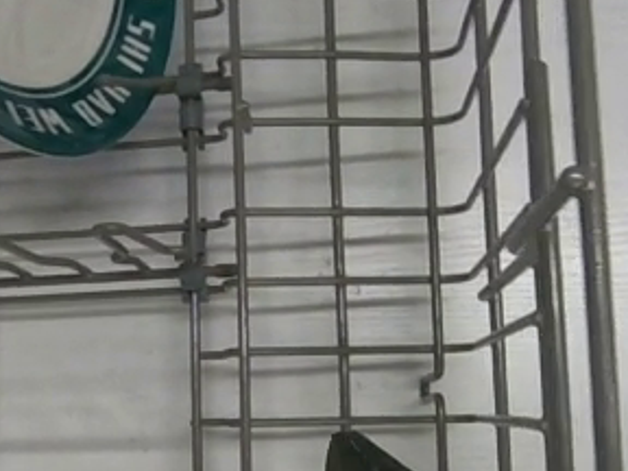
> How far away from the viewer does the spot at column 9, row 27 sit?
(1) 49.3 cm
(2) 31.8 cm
2
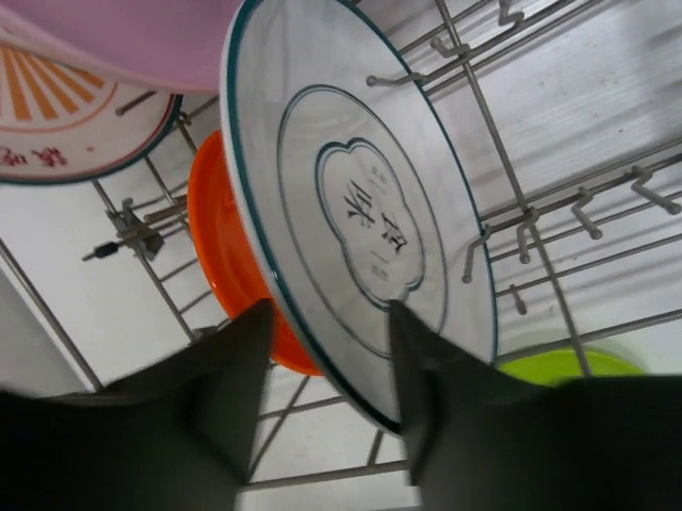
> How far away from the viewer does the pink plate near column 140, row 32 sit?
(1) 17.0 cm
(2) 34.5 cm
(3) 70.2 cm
1
